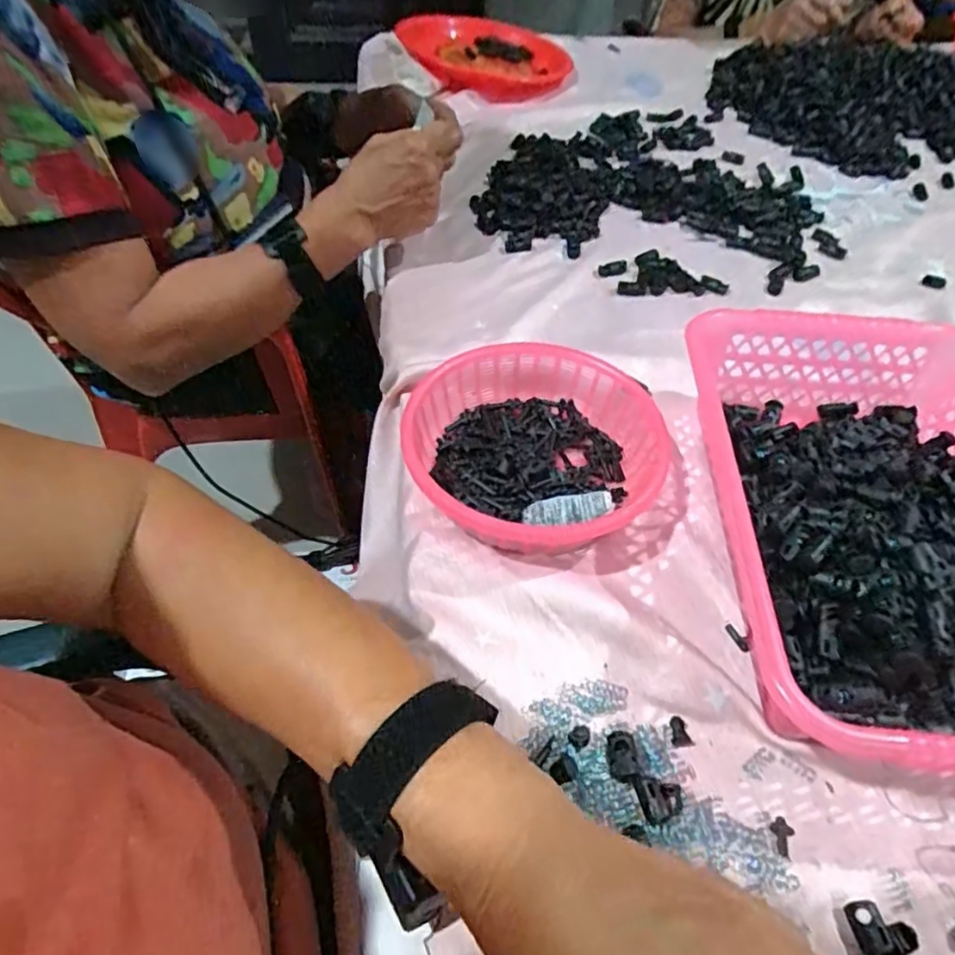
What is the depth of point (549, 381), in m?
0.401
